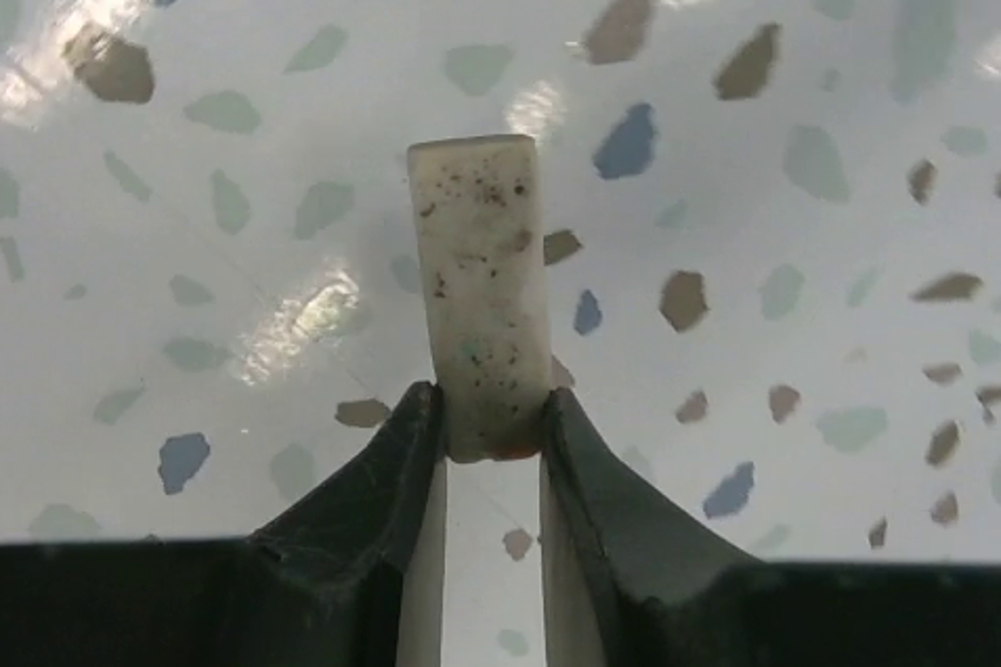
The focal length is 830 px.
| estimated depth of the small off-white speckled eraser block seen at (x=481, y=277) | 130 millimetres. |
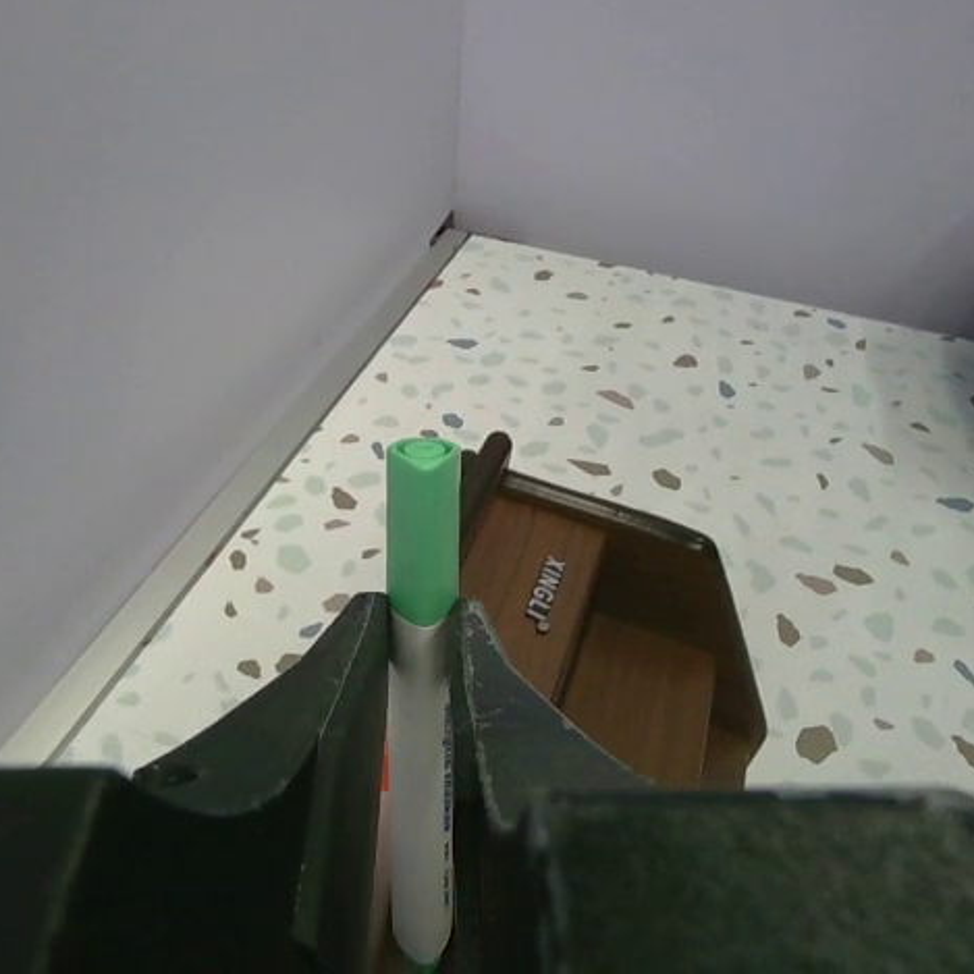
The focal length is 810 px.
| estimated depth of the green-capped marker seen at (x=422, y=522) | 133 millimetres. |
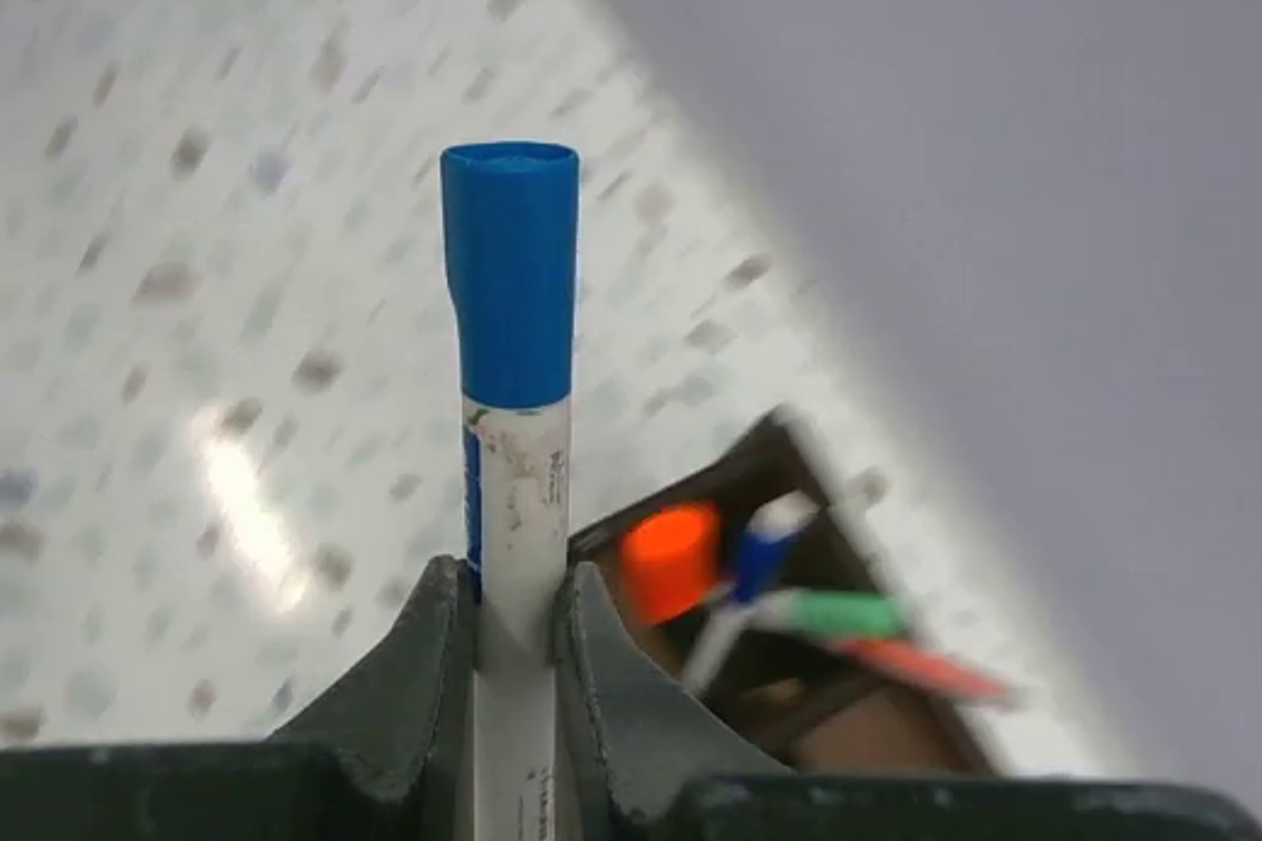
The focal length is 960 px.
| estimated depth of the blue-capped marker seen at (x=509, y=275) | 110 millimetres. |
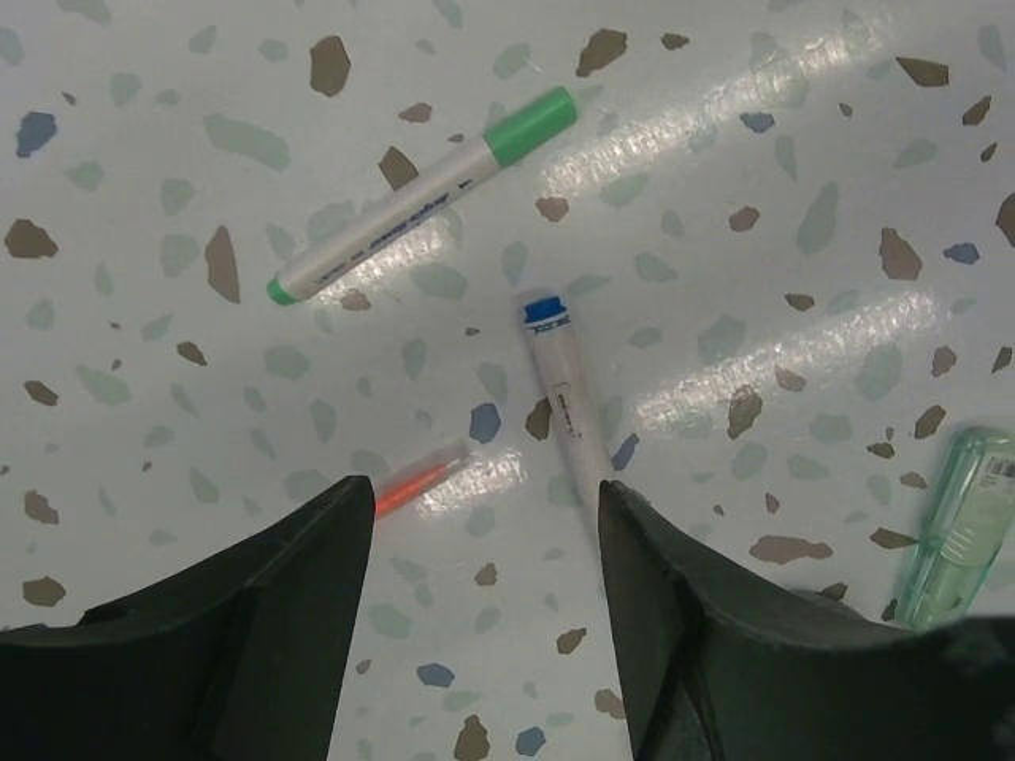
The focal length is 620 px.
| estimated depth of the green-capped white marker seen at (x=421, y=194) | 207 millimetres. |
